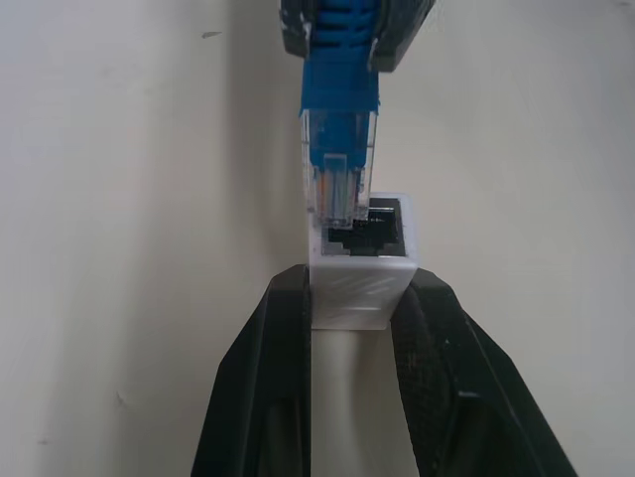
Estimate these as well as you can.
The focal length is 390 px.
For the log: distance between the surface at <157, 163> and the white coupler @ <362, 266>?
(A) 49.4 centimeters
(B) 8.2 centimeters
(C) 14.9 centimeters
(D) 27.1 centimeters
(B)
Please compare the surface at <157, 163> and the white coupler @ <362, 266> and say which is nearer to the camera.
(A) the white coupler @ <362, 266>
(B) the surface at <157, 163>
(A)
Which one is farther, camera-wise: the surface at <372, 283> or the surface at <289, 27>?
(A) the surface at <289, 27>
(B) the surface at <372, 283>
(B)
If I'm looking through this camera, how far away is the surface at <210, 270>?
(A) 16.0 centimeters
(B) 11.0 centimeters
(B)
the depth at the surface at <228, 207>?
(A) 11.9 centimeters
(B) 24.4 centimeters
(A)
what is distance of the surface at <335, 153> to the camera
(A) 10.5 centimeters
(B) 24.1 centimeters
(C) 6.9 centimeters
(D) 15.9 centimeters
(C)
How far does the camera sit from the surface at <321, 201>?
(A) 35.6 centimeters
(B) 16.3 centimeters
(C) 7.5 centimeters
(C)
